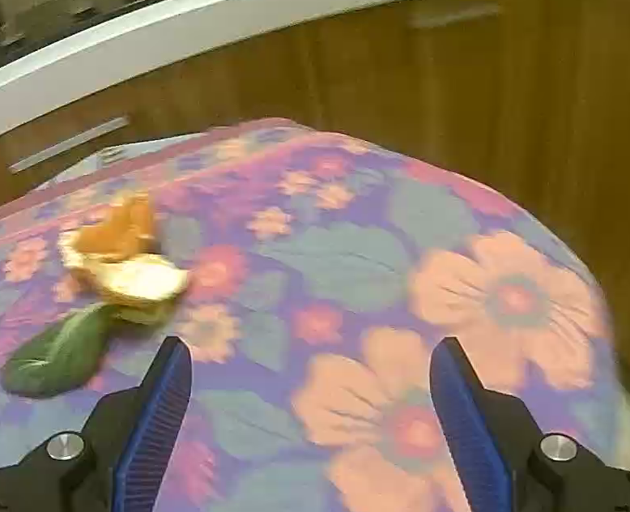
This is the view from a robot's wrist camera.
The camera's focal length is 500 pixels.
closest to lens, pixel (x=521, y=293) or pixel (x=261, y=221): Pixel (x=521, y=293)
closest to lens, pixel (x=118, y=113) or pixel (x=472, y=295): Pixel (x=472, y=295)
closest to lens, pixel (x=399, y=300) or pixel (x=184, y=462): Pixel (x=184, y=462)
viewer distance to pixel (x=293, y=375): 261mm
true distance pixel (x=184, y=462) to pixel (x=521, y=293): 204mm
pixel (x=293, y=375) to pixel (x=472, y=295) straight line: 109mm
